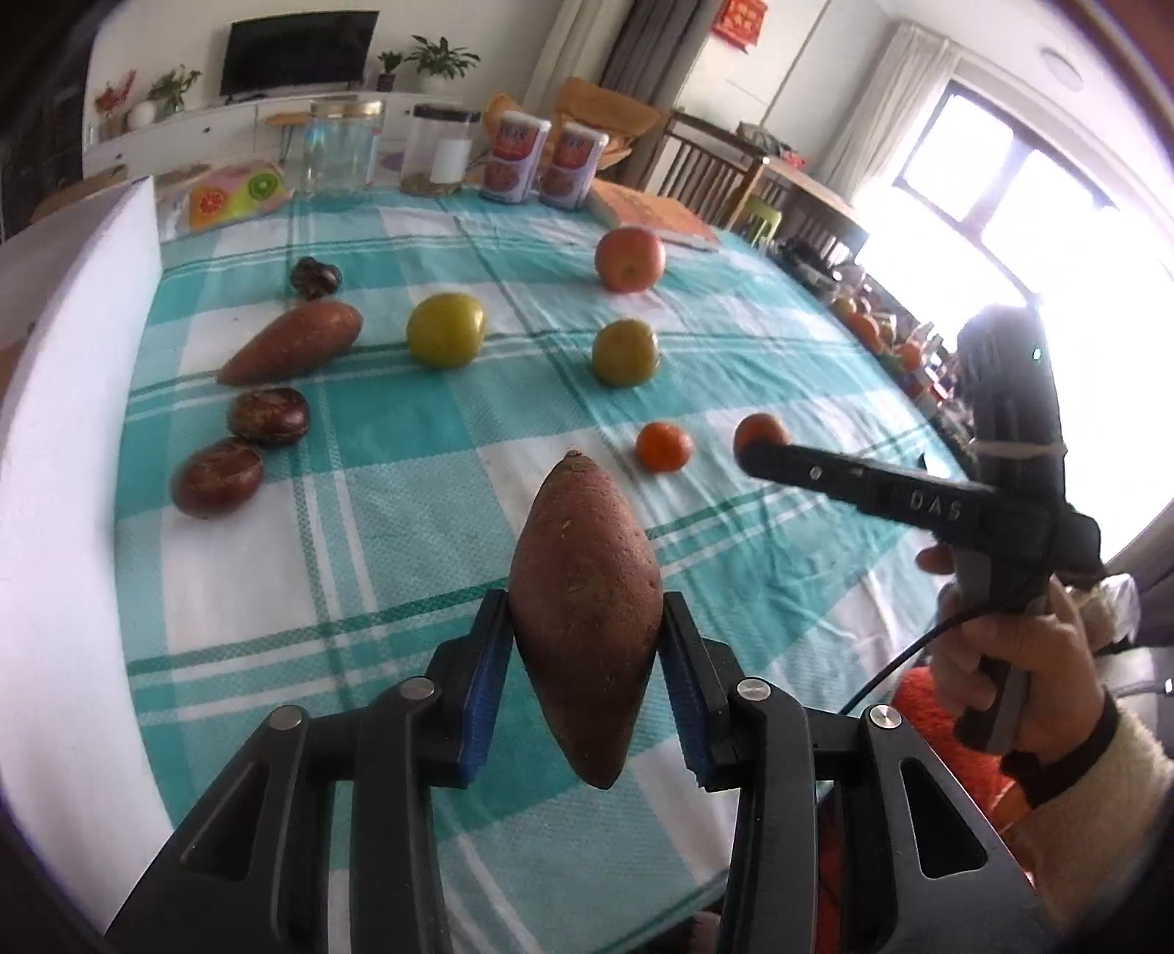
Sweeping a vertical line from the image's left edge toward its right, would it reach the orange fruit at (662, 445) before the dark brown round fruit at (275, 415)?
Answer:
no
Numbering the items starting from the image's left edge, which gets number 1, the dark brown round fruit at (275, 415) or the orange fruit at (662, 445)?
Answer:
the dark brown round fruit
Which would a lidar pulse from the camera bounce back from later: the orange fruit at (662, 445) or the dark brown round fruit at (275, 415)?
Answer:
the orange fruit
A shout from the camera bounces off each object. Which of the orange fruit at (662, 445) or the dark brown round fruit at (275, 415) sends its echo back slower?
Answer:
the orange fruit
